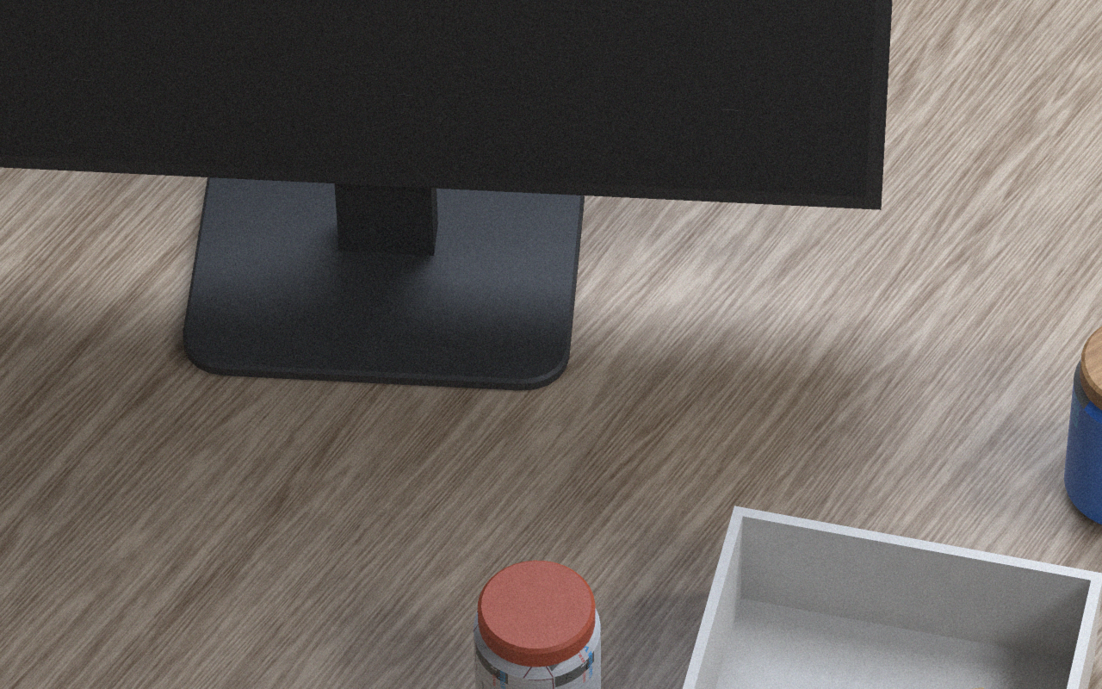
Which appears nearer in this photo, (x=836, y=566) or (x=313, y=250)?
(x=836, y=566)

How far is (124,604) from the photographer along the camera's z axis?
9.359 feet

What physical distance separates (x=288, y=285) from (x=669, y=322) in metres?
0.218

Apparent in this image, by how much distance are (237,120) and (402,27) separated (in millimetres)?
125

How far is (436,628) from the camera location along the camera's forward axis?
2.839 m

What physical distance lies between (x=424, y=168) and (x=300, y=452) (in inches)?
6.84

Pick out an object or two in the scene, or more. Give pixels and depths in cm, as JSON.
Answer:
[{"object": "jar", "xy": [537, 630], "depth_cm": 267.5}]

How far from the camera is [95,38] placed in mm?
2867

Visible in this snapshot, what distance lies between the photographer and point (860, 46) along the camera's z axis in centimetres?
282.6

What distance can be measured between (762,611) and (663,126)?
275mm

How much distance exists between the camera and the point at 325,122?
290.5 cm

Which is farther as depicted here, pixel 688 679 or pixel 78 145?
pixel 78 145

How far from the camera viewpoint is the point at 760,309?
9.788 ft

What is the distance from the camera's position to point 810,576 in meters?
2.817

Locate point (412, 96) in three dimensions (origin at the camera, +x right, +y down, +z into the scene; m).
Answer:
(-0.076, -0.137, 2.883)

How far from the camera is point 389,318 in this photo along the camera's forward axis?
9.743ft

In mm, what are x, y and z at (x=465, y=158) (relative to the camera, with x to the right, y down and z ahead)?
(-48, -104, 2919)
